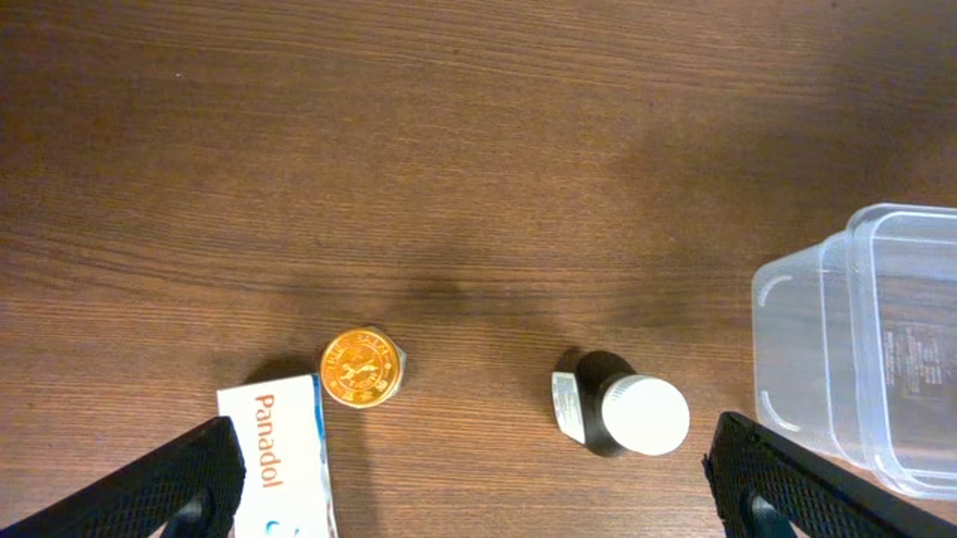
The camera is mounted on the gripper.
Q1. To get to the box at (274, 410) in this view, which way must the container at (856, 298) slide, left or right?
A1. left

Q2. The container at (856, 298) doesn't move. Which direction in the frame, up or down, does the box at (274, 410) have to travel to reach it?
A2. up

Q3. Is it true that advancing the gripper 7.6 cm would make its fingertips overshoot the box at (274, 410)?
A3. nope

